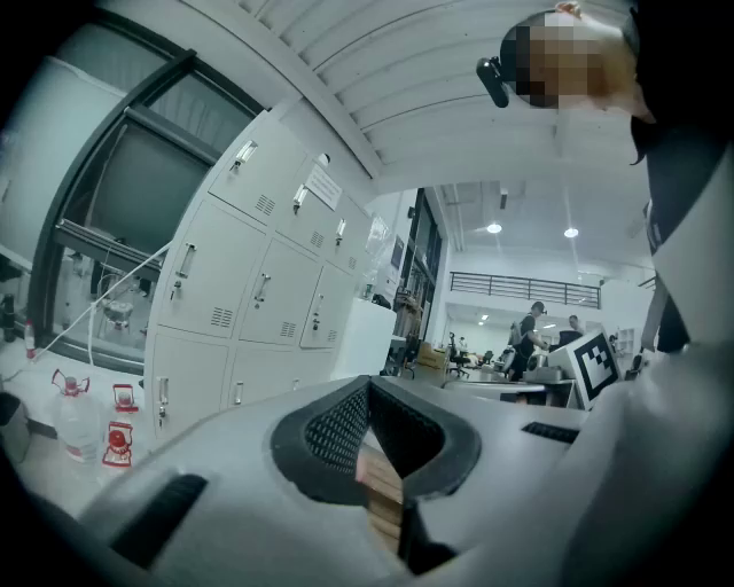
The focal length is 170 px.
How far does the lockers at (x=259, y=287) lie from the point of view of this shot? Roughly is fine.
63 centimeters
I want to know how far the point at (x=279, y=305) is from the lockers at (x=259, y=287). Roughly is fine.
12 centimeters
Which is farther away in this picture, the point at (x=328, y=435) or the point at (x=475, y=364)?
The point at (x=475, y=364)
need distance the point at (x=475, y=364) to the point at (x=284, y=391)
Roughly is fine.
595 centimeters
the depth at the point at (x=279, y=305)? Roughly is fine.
70 centimeters
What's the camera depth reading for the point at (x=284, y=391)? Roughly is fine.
74 centimeters
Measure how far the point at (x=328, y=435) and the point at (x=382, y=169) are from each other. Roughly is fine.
237 centimeters
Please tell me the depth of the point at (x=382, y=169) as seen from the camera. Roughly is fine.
185 centimeters
